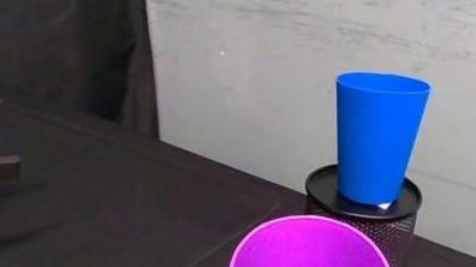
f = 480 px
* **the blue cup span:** 95mm
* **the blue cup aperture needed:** 50mm
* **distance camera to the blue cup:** 295mm
